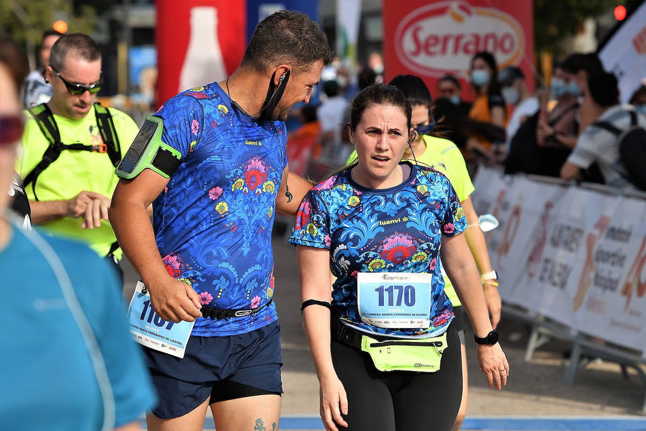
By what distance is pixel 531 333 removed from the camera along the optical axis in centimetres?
1533

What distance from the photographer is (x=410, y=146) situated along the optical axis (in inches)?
305

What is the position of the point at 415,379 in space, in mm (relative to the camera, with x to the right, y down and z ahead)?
(354, 628, 6984)

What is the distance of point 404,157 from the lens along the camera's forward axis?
29.6 feet

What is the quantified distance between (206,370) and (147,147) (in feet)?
2.83

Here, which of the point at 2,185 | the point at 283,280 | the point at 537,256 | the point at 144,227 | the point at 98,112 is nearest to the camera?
the point at 2,185

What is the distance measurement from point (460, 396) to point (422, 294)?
53 centimetres

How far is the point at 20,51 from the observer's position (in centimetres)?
330

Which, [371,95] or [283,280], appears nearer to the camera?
[371,95]

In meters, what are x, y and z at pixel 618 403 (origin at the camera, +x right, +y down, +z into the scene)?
(2.02, 1.28, 12.43)

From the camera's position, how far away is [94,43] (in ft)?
33.0

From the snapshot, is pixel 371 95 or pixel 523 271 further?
pixel 523 271

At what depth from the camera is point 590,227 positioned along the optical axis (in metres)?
13.7

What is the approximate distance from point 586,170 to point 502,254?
227cm

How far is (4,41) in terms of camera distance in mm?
3234

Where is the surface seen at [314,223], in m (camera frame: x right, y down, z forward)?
(-0.03, 0.03, 6.87)

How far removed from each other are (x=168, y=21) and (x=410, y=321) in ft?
52.2

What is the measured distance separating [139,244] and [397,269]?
115 cm

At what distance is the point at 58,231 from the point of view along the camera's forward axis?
9.17 metres

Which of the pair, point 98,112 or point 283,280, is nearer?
point 98,112

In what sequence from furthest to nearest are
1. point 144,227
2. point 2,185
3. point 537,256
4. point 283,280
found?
point 283,280 → point 537,256 → point 144,227 → point 2,185

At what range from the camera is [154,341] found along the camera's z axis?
6.63 m

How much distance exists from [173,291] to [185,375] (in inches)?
25.5
